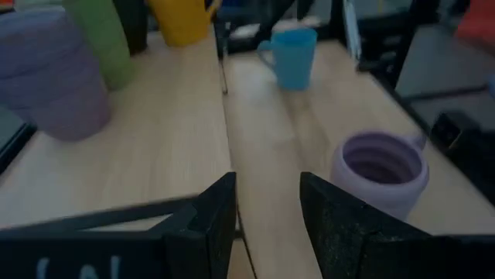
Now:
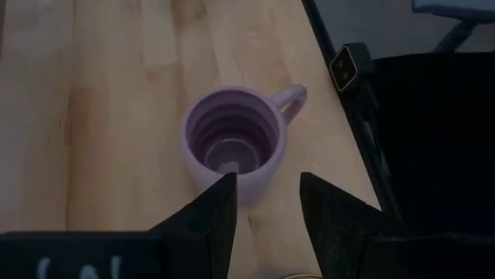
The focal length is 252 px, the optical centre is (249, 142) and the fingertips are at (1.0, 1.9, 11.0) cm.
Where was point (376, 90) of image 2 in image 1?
[488, 144]
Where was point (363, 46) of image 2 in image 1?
[461, 113]
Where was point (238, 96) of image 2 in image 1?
[374, 140]
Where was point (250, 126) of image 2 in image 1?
[388, 165]
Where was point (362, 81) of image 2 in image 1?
[472, 137]
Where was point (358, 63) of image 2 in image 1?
[461, 123]
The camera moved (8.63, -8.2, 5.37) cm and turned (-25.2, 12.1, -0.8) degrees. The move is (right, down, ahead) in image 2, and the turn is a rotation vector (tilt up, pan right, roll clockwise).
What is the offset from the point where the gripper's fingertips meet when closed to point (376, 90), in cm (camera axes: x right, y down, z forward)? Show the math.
Match in image 1: (488, 144)
Lens distortion: small
With the camera's turn undone = (488, 144) rotated by (25.2, -12.1, 0.8) degrees = (418, 38)
Shift in y = 38 − 90 = -52 px
Pixels from centre = 38 − 142 = -104 px
Depth = (focal length × move down − pixels from centre × move ahead) / shift = (252 × (-8.2) − (-104) × 5.37) / (-52) = (-2066.4 − (-558.48)) / (-52) = -1507.92 / (-52) = 29.0 cm
Right of the camera ≈ 14.8 cm
Down from the camera ≈ -6.0 cm
Offset = (right, down, depth) − fingertips = (14.8, -6.0, 29.0) − (1.0, 1.9, 11.0) = (13.8, -7.9, 18.0) cm
Would closing now pinch that exact spot? no
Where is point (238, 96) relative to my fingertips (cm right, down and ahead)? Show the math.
Match in image 1: (374, 140)
Lens distortion: small
With the camera's turn undone = (374, 140) rotated by (25.2, -12.1, 0.8) degrees = (322, 27)
Shift in x = 322 − 238 = 84 px
Pixels from centre = 322 − 249 = 73 px
Depth = (focal length × move right − pixels from centre × move ahead) / shift = (252 × 8.63 − 73 × 5.37) / 84 = (2174.76 − 392.01) / 84 = 1782.75 / 84 = 21.2 cm
Right of the camera = (x − centre x) × depth / focal length = (238 − 249) × 21.2 / 252 = -0.9 cm
Down from the camera = (y − centre y) × depth / focal length = (96 − 142) × 21.2 / 252 = -3.9 cm
Offset = (right, down, depth) − fingertips = (-0.9, -3.9, 21.2) − (1.0, 1.9, 11.0) = (-1.9, -5.8, 10.2) cm
Would closing now pinch that exact spot? no
